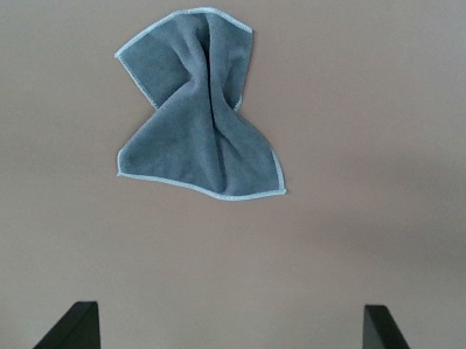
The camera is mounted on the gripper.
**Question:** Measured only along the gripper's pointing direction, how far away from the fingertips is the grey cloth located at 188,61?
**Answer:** 39.1 cm

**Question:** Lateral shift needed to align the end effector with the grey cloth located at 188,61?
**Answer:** left: 7.7 cm

